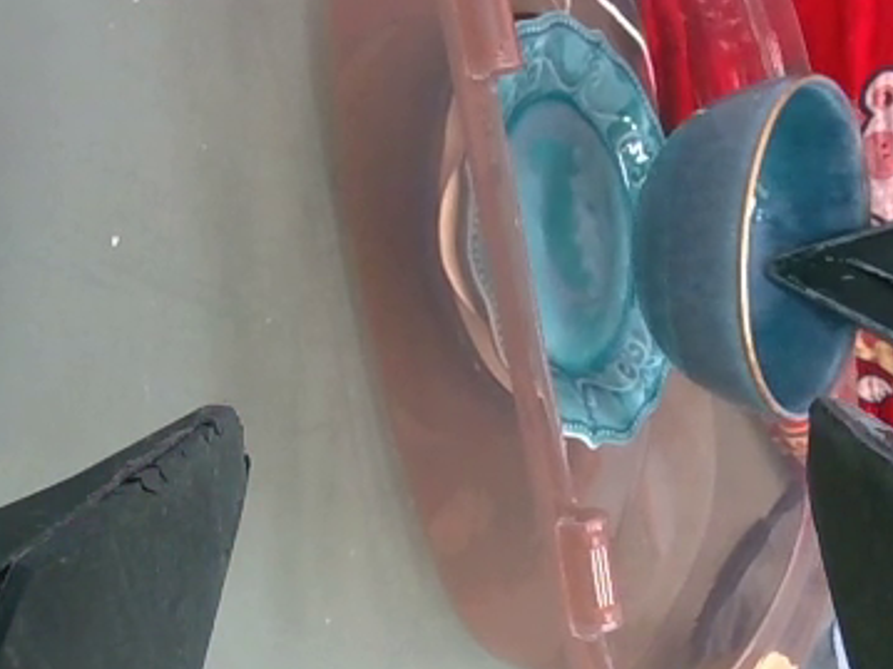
Q: Does reaching the teal plate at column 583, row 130 mean moving the hand left or right?
A: Right
Q: How far does the camera sit from the teal plate? Report lengths in cm.
A: About 49.4 cm
